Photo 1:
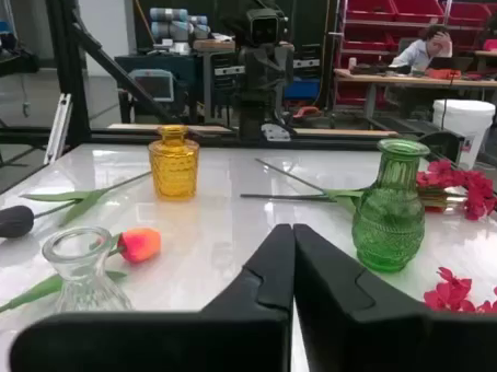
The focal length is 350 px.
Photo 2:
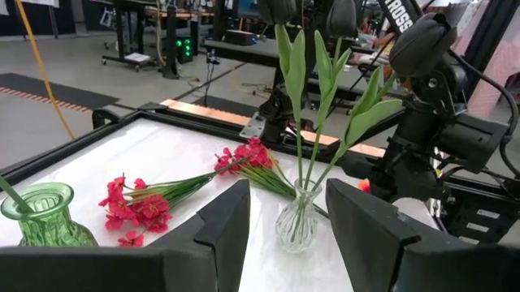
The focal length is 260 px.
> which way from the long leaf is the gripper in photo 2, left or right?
Left
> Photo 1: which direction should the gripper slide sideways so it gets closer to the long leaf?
Left
